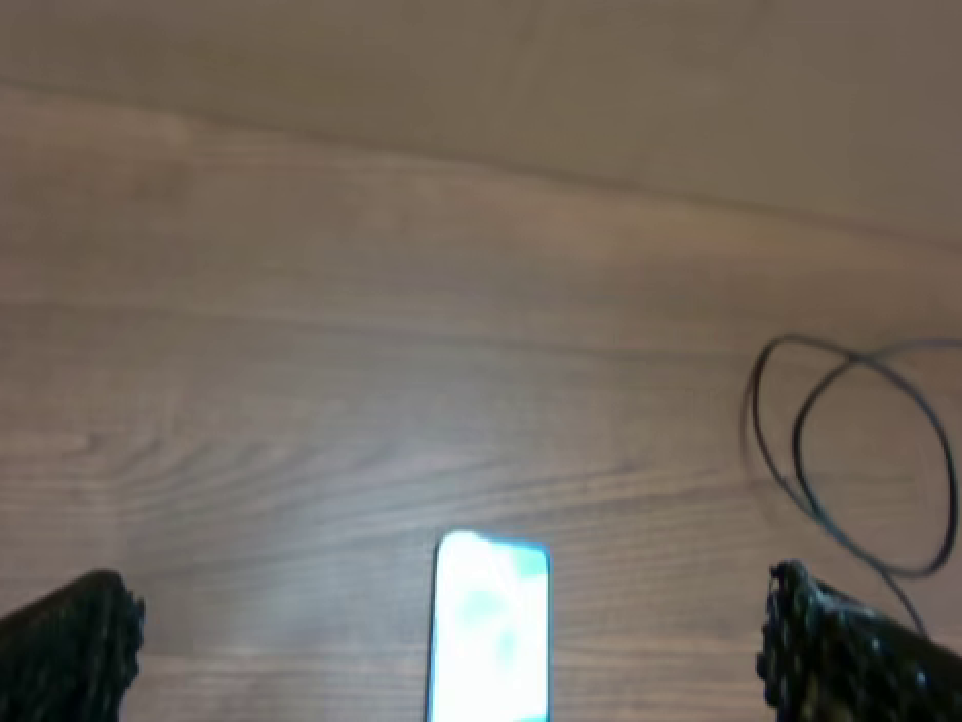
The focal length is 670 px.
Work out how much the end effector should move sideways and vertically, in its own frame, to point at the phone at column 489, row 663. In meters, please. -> 0.020 to the right and 0.266 down
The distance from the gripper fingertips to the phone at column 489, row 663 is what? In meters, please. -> 0.343
